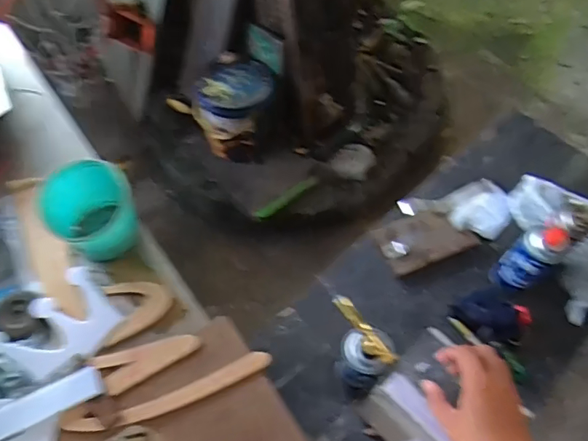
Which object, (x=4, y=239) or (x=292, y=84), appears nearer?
(x=4, y=239)

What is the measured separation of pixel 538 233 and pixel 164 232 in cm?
110.2

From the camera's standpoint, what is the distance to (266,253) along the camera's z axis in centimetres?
156.0

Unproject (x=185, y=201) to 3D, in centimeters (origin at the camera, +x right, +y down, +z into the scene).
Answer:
(-35.3, -6.1, 167.8)

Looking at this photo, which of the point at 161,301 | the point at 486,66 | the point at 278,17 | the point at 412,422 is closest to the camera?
the point at 412,422

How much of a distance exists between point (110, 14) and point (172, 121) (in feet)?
1.249

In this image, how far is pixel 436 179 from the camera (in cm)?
105.8

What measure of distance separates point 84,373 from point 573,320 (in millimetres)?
820

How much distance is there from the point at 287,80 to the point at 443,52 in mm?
878

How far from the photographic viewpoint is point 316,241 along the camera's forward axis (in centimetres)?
157.5

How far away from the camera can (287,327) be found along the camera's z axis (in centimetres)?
91.2

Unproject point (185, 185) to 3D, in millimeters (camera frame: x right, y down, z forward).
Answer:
(-363, -115, 1710)

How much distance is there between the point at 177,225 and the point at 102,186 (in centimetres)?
85.8

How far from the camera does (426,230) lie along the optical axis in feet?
3.168

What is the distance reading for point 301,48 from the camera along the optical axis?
1.509 meters

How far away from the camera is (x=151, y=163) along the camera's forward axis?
1.857 m

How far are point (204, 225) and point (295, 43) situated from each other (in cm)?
61.6

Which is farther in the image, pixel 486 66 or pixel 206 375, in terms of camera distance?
pixel 486 66

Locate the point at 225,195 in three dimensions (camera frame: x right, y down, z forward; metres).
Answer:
(-0.203, -0.075, 1.528)

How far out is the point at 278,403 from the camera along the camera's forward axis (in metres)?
0.662

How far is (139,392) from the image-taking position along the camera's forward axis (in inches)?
26.85

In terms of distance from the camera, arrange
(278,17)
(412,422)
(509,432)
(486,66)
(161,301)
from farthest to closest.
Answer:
(486,66)
(278,17)
(161,301)
(412,422)
(509,432)

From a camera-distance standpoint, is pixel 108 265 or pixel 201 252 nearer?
pixel 108 265
